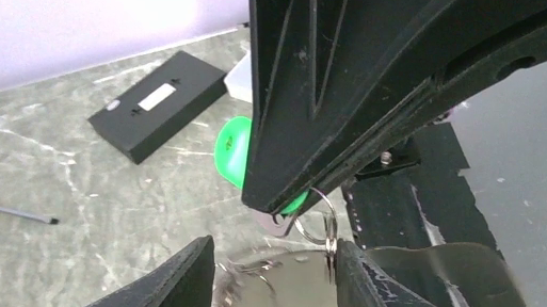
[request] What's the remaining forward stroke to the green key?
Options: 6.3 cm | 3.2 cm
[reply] 3.2 cm
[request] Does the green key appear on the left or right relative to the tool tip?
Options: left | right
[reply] left
